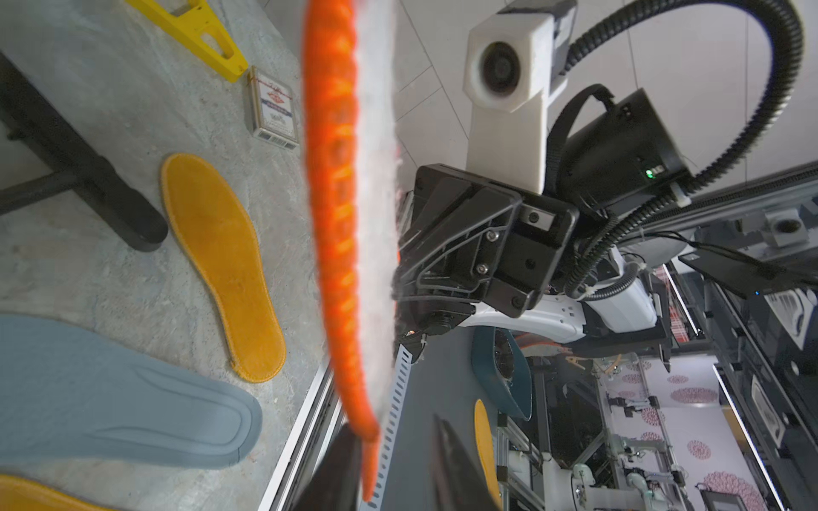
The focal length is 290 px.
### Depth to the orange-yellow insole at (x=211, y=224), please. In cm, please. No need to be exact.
30 cm.

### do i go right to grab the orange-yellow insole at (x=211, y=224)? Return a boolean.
False

